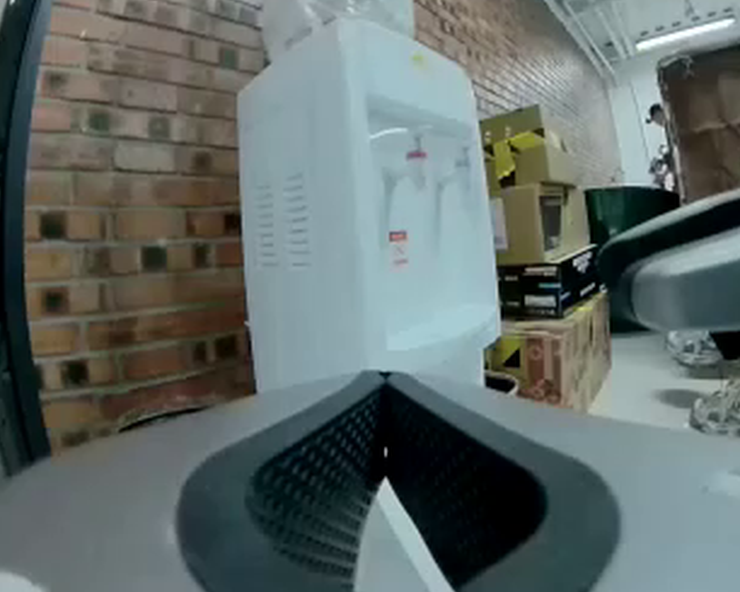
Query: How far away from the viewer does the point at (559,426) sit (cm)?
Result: 8.2cm
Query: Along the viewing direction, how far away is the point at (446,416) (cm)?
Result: 9.3cm
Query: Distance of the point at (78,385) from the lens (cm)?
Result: 52.7cm
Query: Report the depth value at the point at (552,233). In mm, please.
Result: 1000mm
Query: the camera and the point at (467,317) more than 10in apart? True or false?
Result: true
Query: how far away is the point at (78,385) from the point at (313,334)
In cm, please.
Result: 42.7cm
